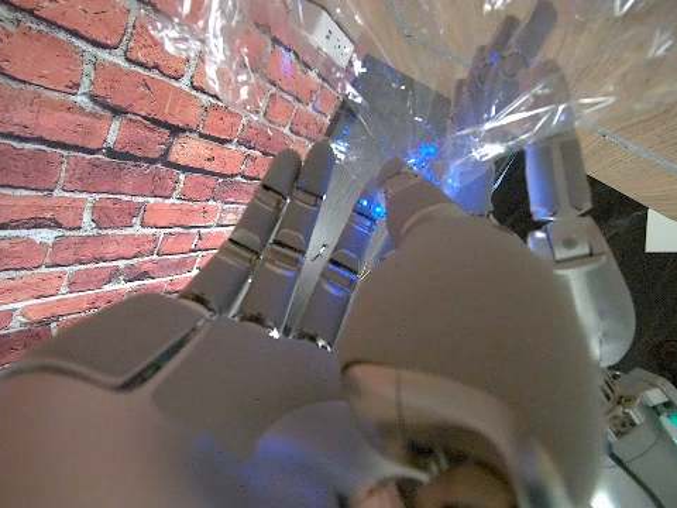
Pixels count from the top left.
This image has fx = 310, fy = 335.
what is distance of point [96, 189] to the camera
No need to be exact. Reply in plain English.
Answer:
The camera is separated from point [96, 189] by 51 centimetres.
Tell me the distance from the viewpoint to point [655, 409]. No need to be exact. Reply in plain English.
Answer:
Along the camera's viewing axis, point [655, 409] is 18 centimetres out.
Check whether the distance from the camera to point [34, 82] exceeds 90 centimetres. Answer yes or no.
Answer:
No.
